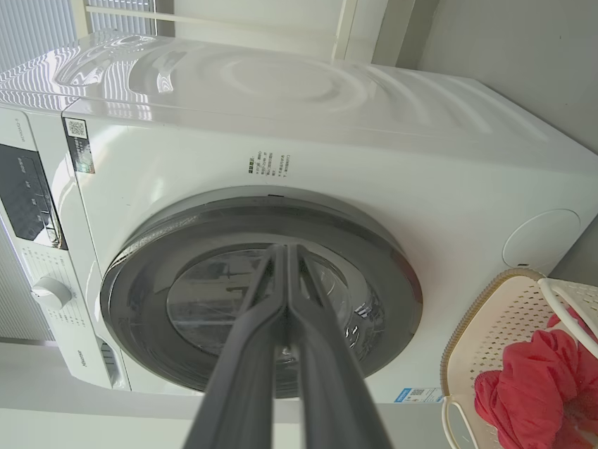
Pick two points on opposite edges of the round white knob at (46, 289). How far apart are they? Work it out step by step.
True span ≈ 5.2 cm
Edge pixels: (37, 281), (63, 305)
Span in the image = √((63 − 37)² + (305 − 281)²) = 35 px
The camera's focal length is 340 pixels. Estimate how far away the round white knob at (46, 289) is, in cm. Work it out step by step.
Depth = focal length × true span / span in the image = 340 × 5.2 / 35 = 50.5 cm
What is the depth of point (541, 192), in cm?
42.4
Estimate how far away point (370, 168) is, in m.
0.408
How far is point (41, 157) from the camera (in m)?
0.402
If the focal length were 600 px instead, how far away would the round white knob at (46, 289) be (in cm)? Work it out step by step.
Depth = focal length × true span / span in the image = 600 × 5.2 / 35 = 89.1 cm
